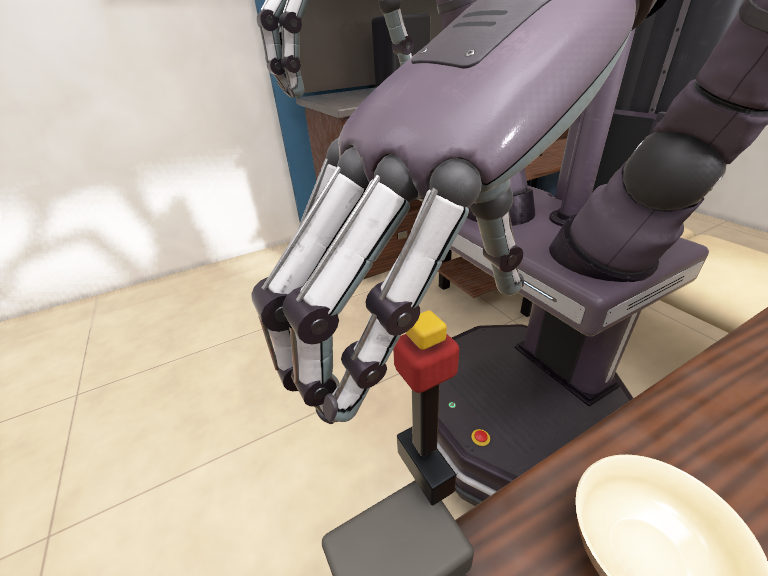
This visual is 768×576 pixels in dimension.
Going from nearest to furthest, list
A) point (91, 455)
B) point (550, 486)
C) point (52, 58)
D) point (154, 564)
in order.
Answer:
1. point (550, 486)
2. point (154, 564)
3. point (91, 455)
4. point (52, 58)

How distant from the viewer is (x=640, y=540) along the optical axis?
0.965 feet

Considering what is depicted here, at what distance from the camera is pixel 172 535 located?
3.430 ft

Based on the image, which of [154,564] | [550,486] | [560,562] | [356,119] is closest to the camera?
[356,119]

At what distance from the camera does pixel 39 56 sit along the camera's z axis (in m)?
1.59

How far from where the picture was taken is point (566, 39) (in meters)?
0.10

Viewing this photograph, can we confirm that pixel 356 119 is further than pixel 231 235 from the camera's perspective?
No

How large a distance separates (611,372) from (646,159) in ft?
2.28

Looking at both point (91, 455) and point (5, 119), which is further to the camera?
point (5, 119)

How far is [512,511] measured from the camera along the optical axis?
325mm

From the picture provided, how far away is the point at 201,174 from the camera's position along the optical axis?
6.905ft

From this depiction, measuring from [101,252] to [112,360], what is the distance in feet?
2.41

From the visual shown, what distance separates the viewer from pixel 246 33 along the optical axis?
1.90 meters

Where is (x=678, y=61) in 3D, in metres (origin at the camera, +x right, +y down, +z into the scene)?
(0.498, -0.383, 0.621)

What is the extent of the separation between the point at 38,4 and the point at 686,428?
2.47 metres

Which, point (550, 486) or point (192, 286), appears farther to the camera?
point (192, 286)

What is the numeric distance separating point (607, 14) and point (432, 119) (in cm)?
6.1

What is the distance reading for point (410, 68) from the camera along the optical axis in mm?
129

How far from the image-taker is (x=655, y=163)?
0.49 m

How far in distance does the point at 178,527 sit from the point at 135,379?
0.74 m

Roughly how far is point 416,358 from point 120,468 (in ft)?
4.78

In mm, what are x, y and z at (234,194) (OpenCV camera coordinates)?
(-912, -570, 2242)

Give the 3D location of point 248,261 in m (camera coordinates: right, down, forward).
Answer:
(-0.871, -0.170, 2.361)
